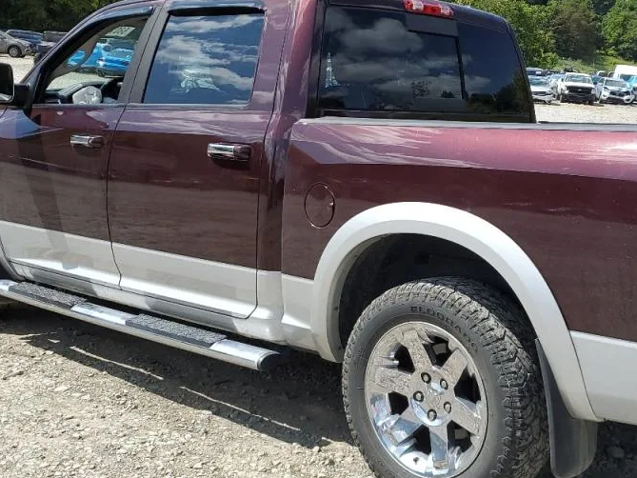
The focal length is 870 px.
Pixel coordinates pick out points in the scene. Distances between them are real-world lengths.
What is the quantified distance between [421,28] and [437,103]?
0.36 meters

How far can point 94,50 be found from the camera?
492cm

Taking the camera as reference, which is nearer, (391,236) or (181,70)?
(391,236)

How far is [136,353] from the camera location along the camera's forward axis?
518 centimetres

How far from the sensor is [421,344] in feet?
10.5

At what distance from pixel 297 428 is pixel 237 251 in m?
0.91

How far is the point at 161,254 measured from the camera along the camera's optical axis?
417 cm

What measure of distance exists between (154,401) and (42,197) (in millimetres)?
1298

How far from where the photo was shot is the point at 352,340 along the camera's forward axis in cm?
338

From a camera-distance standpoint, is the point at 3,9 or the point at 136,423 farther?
the point at 3,9

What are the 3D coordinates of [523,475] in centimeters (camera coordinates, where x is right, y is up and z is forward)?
(71, -82, 298)

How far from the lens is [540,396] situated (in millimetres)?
2917

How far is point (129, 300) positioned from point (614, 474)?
2.43 metres

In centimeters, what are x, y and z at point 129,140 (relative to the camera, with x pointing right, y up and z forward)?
(-90, 47, 426)

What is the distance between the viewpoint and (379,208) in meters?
3.26

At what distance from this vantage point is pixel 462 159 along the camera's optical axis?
3.02 meters

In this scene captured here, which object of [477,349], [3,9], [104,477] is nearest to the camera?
[477,349]

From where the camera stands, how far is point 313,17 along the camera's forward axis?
3.74 meters

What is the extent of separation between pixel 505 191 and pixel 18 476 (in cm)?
226

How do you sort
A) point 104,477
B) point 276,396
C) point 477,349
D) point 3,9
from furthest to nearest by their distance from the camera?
point 3,9 > point 276,396 > point 104,477 > point 477,349

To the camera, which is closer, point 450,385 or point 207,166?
point 450,385

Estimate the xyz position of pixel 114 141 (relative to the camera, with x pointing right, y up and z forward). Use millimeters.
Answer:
(-983, 475, 4350)

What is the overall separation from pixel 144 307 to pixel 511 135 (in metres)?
2.18
